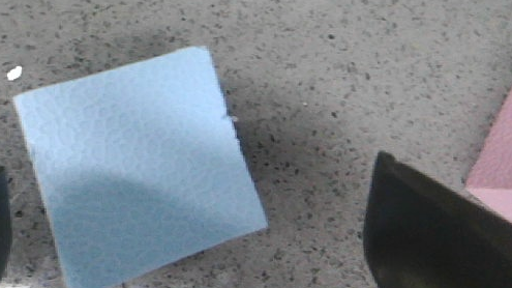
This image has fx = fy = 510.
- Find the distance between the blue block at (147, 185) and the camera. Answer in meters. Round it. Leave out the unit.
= 0.15
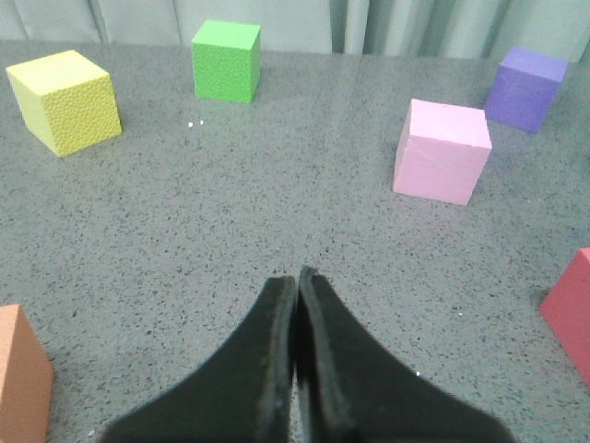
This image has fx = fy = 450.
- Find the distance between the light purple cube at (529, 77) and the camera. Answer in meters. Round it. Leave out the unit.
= 0.46
